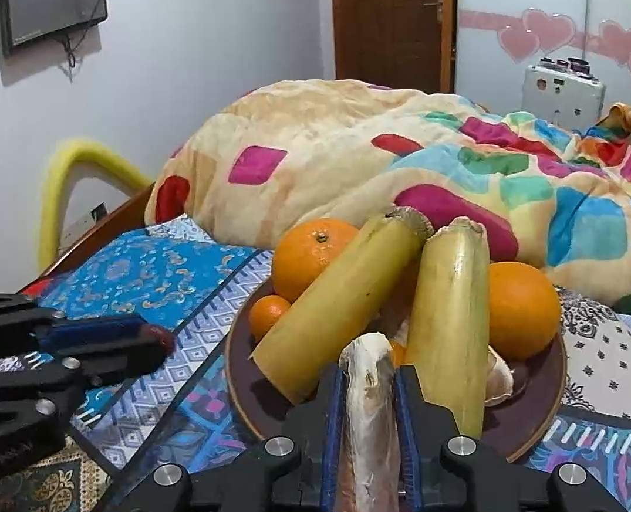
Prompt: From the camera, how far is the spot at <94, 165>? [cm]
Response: Its depth is about 115.9 centimeters.

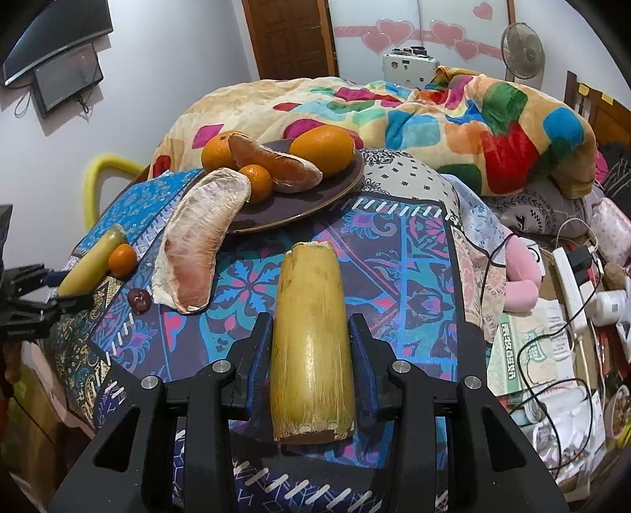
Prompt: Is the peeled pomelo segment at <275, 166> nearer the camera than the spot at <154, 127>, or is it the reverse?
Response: The peeled pomelo segment at <275, 166> is the nearer one.

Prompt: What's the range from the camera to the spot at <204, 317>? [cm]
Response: Its depth is about 15.2 centimeters.

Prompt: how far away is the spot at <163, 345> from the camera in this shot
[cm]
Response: Depth: 13.9 centimeters.

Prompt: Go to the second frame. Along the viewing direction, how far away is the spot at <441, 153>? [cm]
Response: I'd say 37.9 centimeters.

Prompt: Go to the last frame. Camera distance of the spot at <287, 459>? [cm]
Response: Depth: 8.9 centimeters.

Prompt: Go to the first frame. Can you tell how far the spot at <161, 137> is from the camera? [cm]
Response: Estimated at 144.2 centimeters.

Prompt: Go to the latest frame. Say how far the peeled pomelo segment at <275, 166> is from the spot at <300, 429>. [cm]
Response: Roughly 20.0 centimeters.

